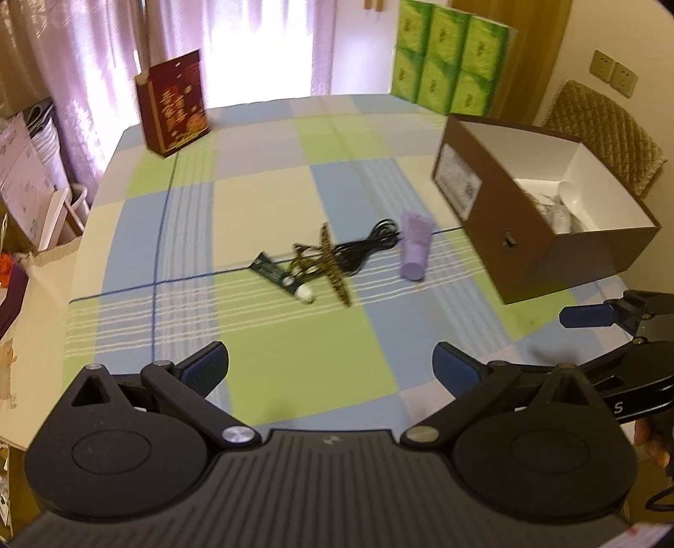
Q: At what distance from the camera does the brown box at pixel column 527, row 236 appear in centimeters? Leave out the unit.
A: 27.9
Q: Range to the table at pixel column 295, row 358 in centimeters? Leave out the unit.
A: 28.1
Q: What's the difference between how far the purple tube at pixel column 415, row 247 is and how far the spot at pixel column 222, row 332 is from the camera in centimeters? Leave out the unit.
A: 5.4
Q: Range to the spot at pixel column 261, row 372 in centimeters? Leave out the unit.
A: 27.0
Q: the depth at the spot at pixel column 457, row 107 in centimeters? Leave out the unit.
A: 60.3
